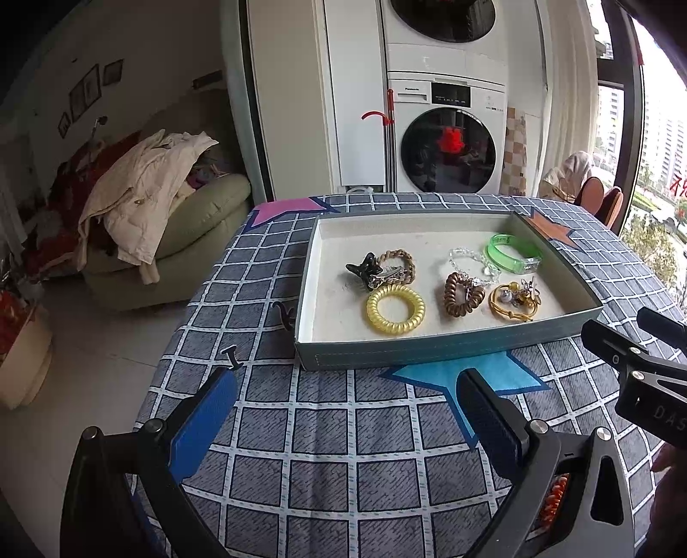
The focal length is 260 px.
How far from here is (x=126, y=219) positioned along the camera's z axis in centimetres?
68.2

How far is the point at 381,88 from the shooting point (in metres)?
0.95

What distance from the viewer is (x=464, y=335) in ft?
0.56

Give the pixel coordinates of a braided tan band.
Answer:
(397, 260)

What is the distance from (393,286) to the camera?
24.9 cm

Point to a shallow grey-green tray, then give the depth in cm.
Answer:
(430,354), 18.5 cm

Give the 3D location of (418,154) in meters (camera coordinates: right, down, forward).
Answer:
(0.345, -0.669, 1.119)

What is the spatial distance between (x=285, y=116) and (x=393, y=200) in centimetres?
71.1

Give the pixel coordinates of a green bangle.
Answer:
(513, 253)

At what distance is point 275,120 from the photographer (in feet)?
2.75

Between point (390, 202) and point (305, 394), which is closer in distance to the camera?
point (305, 394)

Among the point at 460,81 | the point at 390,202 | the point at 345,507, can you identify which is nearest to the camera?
the point at 345,507

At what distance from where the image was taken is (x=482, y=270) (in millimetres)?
272

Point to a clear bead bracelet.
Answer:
[470, 262]

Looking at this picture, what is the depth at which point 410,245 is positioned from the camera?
1.046 feet

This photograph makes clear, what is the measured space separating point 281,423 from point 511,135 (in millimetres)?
1545

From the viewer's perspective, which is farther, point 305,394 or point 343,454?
point 305,394

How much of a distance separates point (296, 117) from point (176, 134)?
64.5 cm

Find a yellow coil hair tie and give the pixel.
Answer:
(395, 309)

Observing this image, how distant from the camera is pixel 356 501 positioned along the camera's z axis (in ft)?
0.40

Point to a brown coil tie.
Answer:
(464, 294)

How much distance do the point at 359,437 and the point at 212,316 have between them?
19.6 cm

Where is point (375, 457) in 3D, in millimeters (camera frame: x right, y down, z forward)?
(18, 103, 144)
